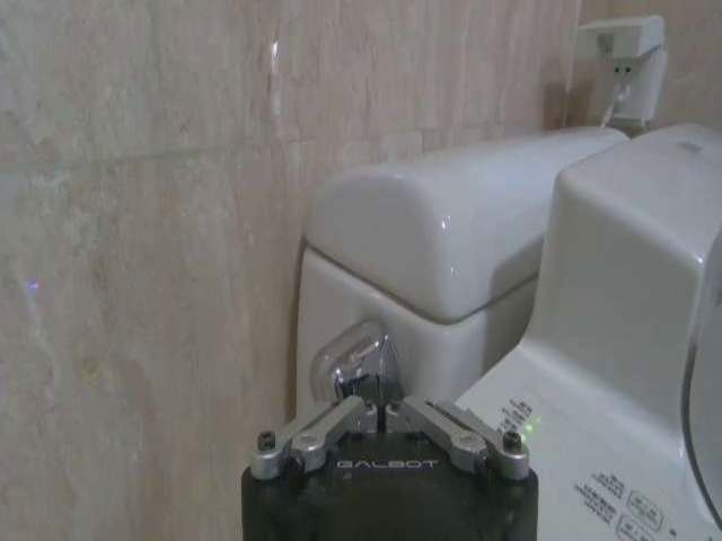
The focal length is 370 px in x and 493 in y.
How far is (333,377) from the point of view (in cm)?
22.2

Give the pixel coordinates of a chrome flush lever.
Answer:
(354, 358)

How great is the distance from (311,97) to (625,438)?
286 mm

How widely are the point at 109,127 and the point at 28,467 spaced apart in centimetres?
16.3

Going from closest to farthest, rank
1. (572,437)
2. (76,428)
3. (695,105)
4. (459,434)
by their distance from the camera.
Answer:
(459,434)
(572,437)
(76,428)
(695,105)

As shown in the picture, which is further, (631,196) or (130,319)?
(130,319)

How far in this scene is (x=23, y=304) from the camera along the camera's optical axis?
21.4 cm

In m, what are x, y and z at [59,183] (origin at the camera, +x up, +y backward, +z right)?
(0.042, -0.217, -0.178)

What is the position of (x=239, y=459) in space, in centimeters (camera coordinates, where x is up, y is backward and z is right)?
(-12.0, -32.9, -11.0)

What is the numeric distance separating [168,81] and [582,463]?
292mm

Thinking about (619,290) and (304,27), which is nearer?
(619,290)

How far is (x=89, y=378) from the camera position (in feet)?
0.791

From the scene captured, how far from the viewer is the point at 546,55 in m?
0.633

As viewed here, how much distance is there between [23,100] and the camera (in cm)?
20.2

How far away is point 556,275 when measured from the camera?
0.204m

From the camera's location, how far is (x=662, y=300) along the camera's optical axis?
167 millimetres

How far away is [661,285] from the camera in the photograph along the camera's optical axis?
167mm

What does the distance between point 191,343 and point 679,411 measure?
0.301m
